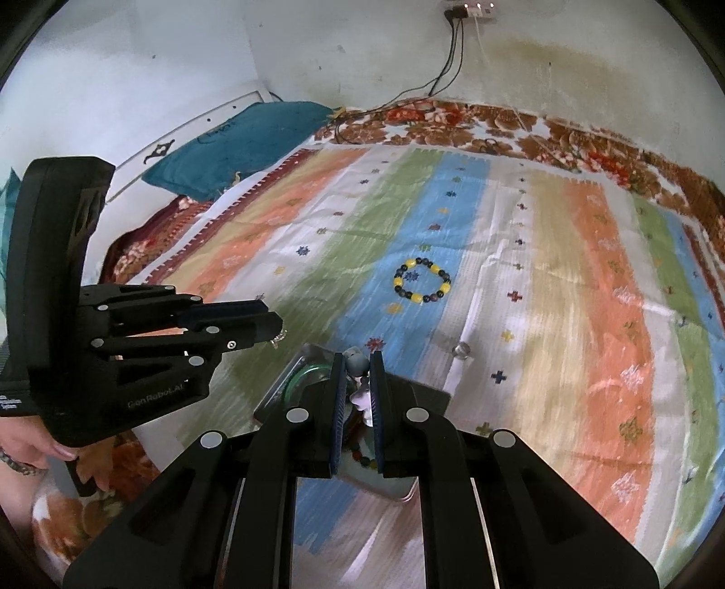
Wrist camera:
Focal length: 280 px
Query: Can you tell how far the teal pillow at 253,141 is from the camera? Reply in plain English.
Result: Its depth is about 29.5 inches.
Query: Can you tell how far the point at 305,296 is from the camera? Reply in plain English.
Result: Its depth is about 15.0 inches.
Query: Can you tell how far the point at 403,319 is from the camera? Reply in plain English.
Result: Its depth is about 13.1 inches.
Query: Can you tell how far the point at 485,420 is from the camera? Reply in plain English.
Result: Its depth is about 9.0 inches.
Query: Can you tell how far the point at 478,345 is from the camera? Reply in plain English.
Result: Its depth is about 11.2 inches.
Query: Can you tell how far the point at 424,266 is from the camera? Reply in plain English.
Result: Its depth is about 15.1 inches.
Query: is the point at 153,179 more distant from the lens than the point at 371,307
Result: Yes.
